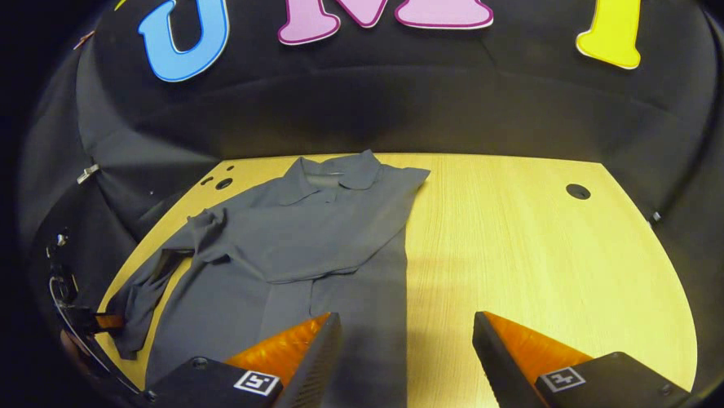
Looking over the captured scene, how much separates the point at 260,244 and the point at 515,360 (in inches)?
15.59

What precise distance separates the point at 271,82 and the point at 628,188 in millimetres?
895

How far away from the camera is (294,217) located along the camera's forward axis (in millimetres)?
435

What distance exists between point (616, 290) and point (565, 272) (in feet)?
0.307

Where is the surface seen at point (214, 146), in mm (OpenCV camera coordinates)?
(-453, -193, 685)

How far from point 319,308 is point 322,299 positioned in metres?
0.015

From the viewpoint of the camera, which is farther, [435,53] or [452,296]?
[435,53]

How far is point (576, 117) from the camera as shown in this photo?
361 millimetres

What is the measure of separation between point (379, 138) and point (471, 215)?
284mm

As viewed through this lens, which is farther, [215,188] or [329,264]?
[215,188]

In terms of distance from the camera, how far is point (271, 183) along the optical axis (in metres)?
0.560

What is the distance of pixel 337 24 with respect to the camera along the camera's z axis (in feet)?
1.084

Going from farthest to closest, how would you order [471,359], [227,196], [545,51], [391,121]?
[227,196]
[391,121]
[545,51]
[471,359]

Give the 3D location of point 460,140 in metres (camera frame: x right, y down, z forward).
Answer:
(0.206, -0.155, 0.514)

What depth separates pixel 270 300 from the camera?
0.326 metres

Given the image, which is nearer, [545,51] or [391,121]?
[545,51]

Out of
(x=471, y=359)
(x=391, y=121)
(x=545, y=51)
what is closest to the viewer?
(x=471, y=359)

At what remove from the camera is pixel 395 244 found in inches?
14.33

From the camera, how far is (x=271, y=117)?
558 millimetres

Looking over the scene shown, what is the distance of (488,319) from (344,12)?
47.6 cm

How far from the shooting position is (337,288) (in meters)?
0.321

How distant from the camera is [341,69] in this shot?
0.418 metres

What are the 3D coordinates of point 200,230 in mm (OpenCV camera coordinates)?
(-293, 51, 401)
